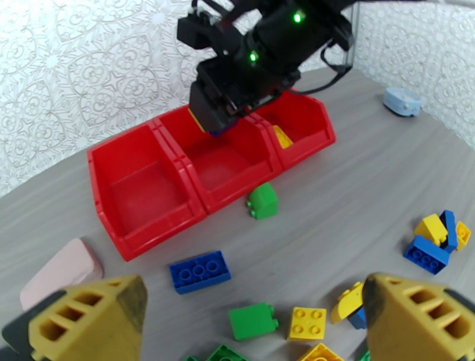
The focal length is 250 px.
How deep is the pale pink case at (x=75, y=265) relative to the fingertips, in the gripper's pointing direction? (Unit: inches)
4.0
If the end effector travels 9 in straight along where it's pointed, does it stop short of the blue brick at (x=203, y=271)? True or false?
False
how much do we shift the wrist sideways to center the fingers on the small green lego at (x=263, y=203)
(Unit: inches)
right by 0.7
Tell me whether the jaws would still fall short of the small green lego at (x=263, y=203) once pushed 20 in along their axis. True or false?
False
